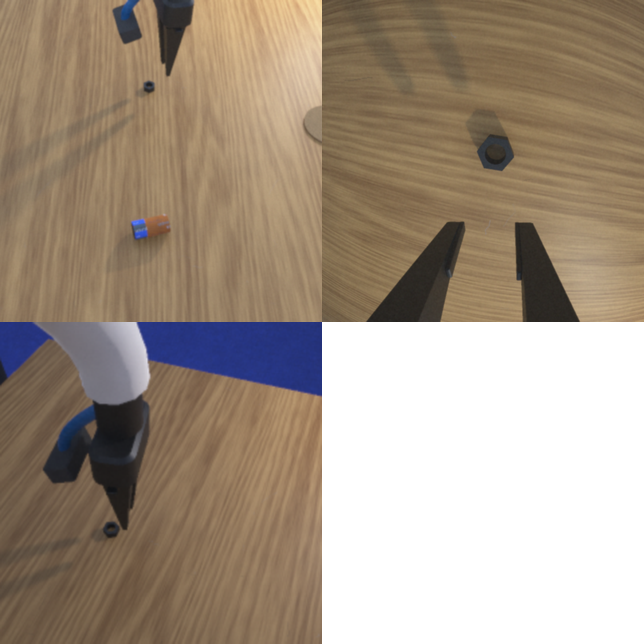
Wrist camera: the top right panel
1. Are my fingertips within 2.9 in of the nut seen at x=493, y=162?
yes
